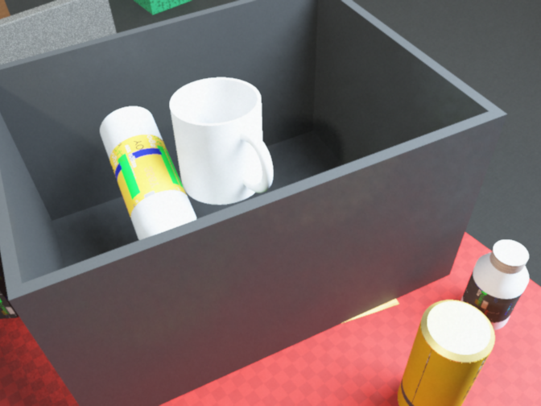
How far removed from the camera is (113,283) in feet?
1.208

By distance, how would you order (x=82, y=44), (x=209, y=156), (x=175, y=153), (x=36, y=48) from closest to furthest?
(x=209, y=156), (x=82, y=44), (x=175, y=153), (x=36, y=48)

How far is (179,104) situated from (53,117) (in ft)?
0.546

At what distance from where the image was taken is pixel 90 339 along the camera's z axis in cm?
39.7

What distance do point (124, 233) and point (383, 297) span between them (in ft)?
1.042

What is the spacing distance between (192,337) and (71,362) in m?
0.101

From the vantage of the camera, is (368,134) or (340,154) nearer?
(368,134)

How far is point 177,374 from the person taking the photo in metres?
0.488

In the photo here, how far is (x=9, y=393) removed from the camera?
1.710 feet

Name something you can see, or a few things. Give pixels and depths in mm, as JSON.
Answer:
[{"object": "bottle", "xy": [498, 282], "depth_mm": 510}, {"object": "can", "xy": [446, 355], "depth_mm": 399}, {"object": "mug", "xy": [222, 147], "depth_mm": 482}]

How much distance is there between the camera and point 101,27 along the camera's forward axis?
2.078m

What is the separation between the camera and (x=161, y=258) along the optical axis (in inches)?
14.70

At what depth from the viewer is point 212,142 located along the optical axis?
47.8 centimetres

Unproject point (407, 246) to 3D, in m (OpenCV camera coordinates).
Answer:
(0.131, 0.042, 0.522)

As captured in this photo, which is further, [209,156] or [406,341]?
[406,341]

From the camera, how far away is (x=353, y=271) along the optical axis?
0.507 meters

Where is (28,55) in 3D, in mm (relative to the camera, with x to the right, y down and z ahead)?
(-900, -547, 1963)

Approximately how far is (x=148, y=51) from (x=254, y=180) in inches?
7.66
